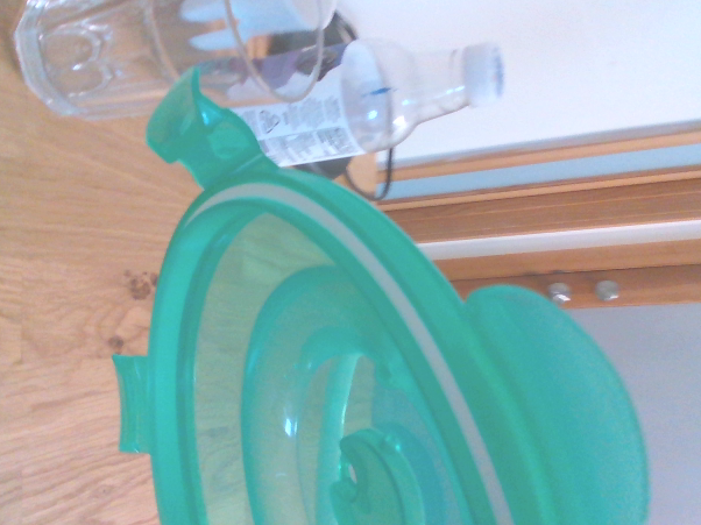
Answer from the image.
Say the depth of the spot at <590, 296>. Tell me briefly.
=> The distance between the lens and the spot at <590, 296> is 203 centimetres.
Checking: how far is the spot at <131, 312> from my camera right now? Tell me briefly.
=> Along the camera's viewing axis, the spot at <131, 312> is 42 centimetres out.
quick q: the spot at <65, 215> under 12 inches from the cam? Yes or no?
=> No.
